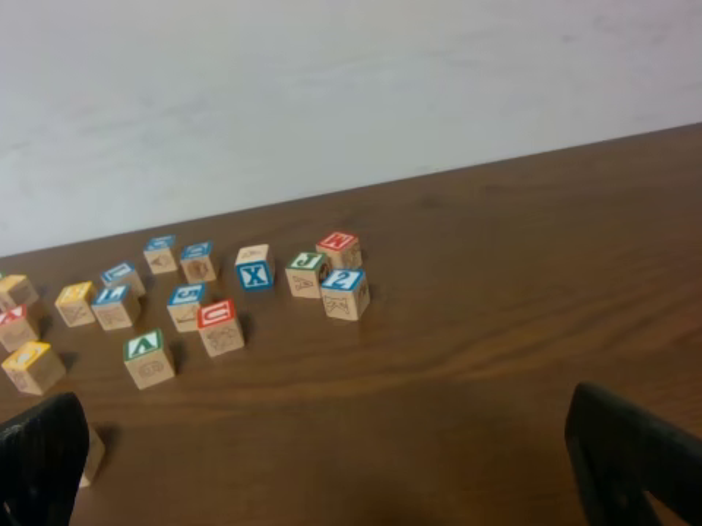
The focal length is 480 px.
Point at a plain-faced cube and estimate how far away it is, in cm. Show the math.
Location: (345, 292)
Edge pixels: (345, 271), (345, 319)
Size in pixels = 319 − 271 = 48 px
Real size ≈ 3.9 cm
Depth = focal length × real size ÷ size in pixels = 480 × 3.9 ÷ 48 = 39.0 cm
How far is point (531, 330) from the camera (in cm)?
33.7
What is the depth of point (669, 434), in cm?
7.1
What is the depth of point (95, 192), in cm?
62.1
